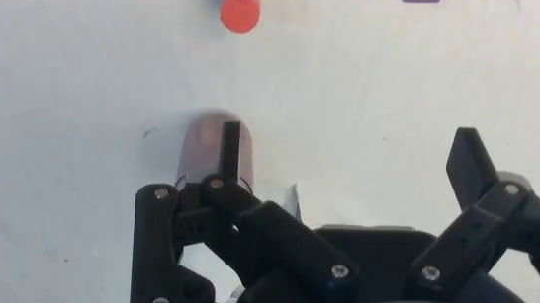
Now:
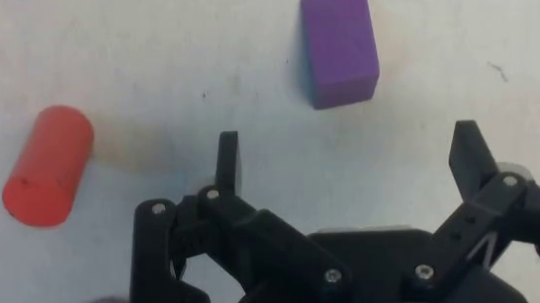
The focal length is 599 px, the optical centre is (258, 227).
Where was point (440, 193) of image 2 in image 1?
[464, 83]
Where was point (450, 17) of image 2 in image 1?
out of view
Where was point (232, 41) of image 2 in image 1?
out of view
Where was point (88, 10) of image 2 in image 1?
out of view
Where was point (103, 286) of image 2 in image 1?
[225, 104]
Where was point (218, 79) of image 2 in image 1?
out of view
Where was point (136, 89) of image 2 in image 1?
out of view
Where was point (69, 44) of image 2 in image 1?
out of view
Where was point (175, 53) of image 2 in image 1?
out of view
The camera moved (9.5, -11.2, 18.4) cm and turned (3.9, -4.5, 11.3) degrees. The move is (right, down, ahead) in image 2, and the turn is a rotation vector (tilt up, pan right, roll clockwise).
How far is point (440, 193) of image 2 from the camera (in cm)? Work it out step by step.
Same point in image 1: (464, 83)
Lens distortion: small
Without the rotation = (464, 83) rotated by (-3.9, 4.5, -11.3) degrees = (485, 79)
Parallax in y = 79 - 193 = -114 px
Pixels from centre = 79 - 227 = -148 px
Depth = (focal length × move down - pixels from centre × move ahead) / parallax = (599 × (-11.2) - (-148) × 18.4) / (-114) = (-6708.8 - (-2723.2)) / (-114) = -3985.6 / (-114) = 35.0 cm
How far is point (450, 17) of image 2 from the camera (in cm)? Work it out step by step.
Same point in image 1: out of view, so can't triangulate
Depth by eye ≈ 29.2 cm
